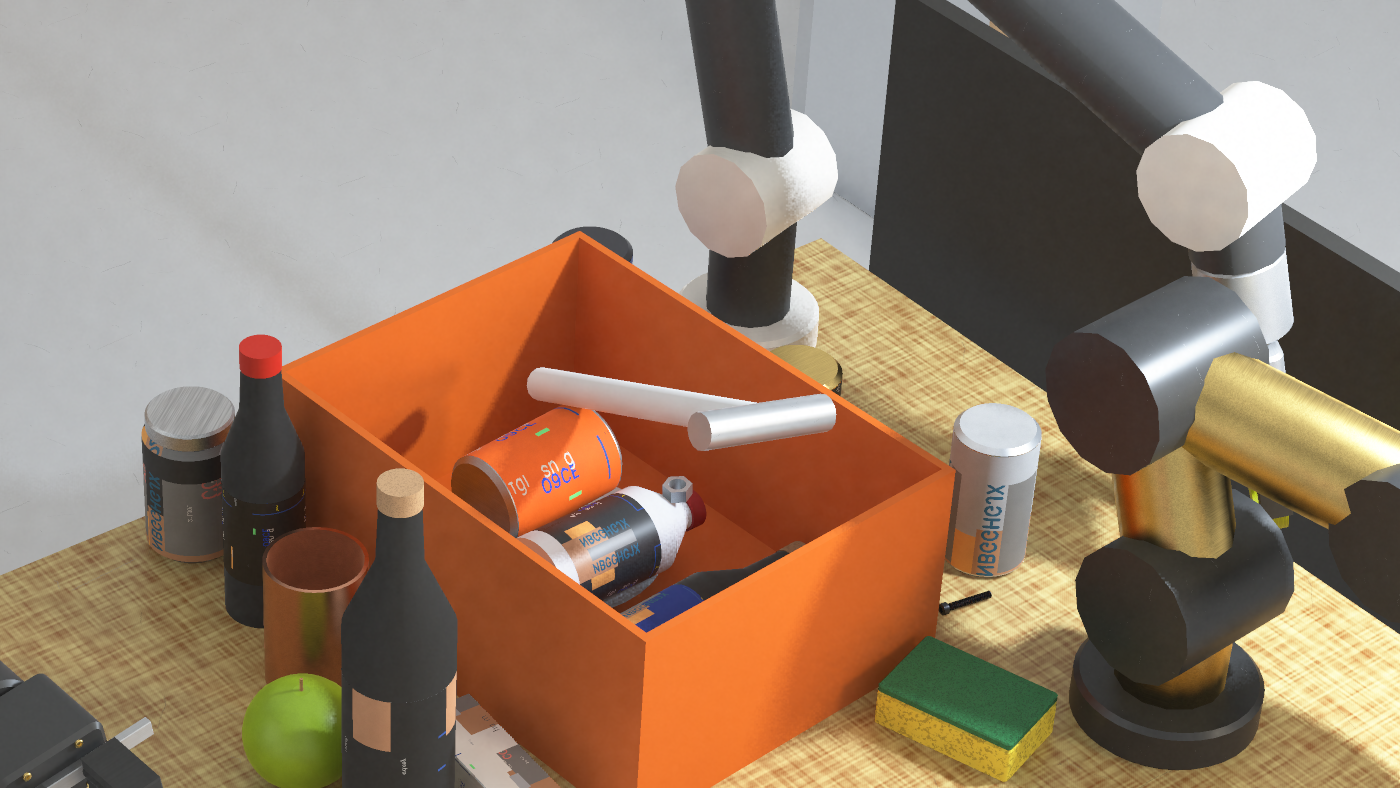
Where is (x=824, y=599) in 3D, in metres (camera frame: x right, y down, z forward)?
(0.087, 0.143, 2.428)

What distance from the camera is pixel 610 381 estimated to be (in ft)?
8.288

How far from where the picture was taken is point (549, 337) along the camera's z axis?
2.723 meters

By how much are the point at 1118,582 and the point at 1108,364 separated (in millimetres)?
169

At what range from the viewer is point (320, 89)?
4426 millimetres

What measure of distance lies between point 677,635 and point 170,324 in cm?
178.1

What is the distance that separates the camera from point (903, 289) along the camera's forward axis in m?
3.080

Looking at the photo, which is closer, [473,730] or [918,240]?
[473,730]

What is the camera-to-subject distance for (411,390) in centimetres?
263.4

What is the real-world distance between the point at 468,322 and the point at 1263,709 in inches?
26.03

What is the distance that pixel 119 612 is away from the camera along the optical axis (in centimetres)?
255.7

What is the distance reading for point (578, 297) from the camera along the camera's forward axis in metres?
2.722

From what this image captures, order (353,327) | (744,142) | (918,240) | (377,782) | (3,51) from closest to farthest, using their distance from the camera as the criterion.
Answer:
(377,782) → (744,142) → (918,240) → (353,327) → (3,51)

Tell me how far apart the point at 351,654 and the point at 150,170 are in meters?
2.087

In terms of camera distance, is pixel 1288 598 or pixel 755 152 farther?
pixel 755 152

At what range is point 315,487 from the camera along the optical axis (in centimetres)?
254.0

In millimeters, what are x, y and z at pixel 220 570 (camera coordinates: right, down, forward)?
(-359, 132, 2604)
